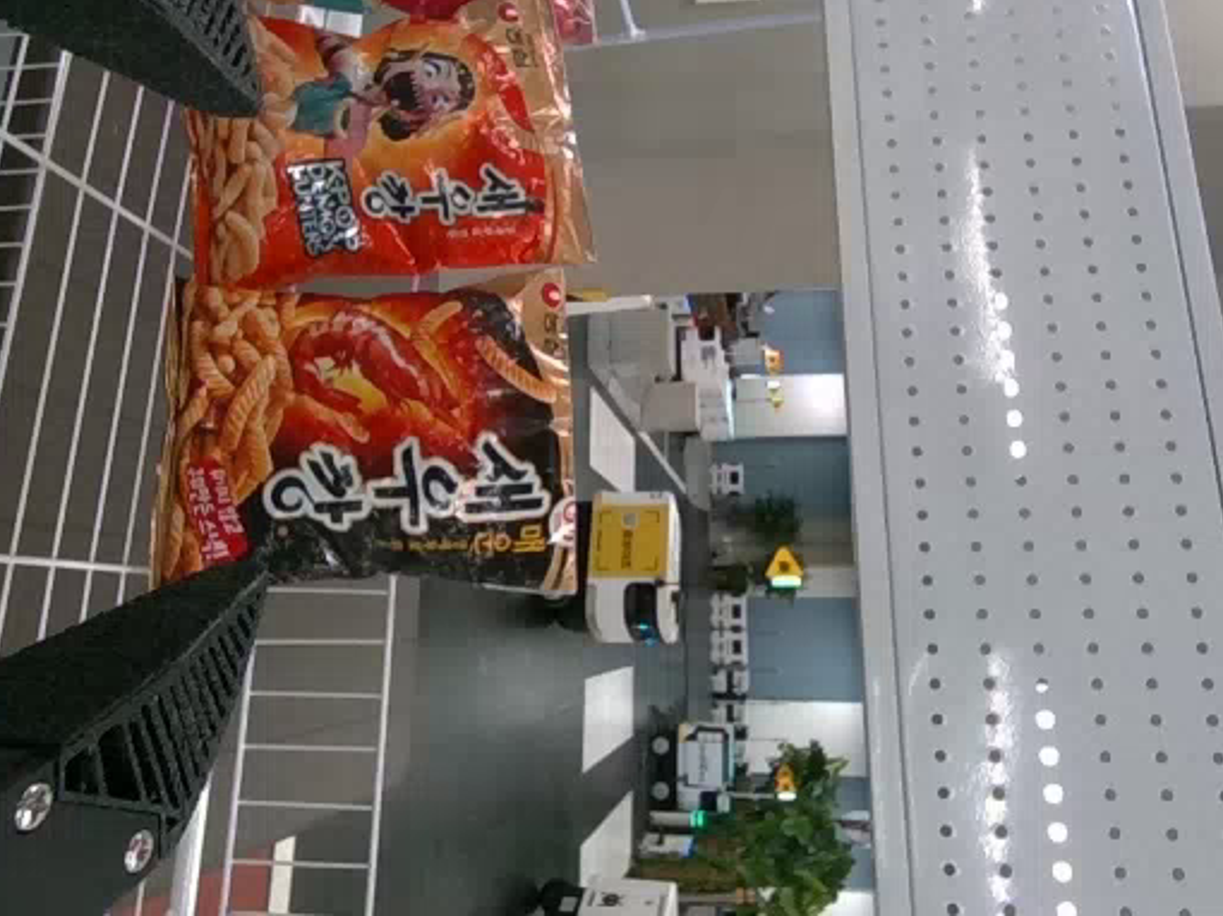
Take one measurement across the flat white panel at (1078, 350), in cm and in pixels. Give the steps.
True size ~ 19.6 cm
Edge pixels: (848, 388), (1221, 327)
Size in the image = sqrt((1221 - 848)**2 + (388 - 327)**2) = 378 px
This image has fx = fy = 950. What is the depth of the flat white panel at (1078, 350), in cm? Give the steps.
Depth = focal length * true size / size in the image = 950 * 19.6 / 378 = 49.3 cm
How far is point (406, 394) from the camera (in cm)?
47.0
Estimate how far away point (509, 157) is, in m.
0.53
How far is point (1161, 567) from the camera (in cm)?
45.4
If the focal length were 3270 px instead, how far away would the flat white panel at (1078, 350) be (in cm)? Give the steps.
Depth = focal length * true size / size in the image = 3270 * 19.6 / 378 = 169.6 cm
